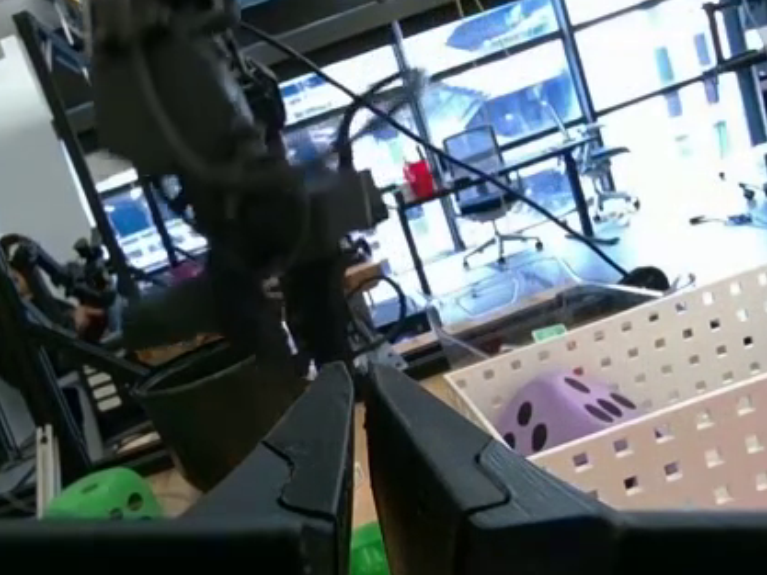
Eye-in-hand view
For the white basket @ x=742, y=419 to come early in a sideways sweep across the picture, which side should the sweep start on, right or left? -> Right.
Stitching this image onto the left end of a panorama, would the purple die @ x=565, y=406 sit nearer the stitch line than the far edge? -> Yes.
